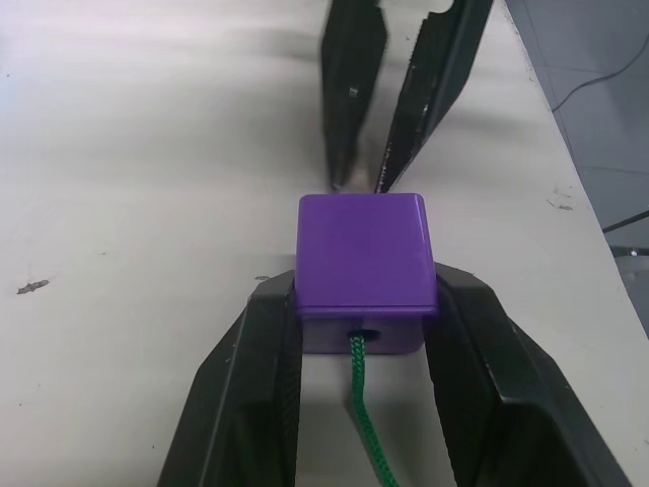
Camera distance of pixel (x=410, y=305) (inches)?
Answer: 3 in
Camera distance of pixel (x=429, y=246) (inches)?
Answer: 3 in
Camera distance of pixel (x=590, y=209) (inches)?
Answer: 5 in
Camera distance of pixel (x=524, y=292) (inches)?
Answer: 5 in
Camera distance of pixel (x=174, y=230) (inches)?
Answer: 5 in
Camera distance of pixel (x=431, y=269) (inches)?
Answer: 3 in
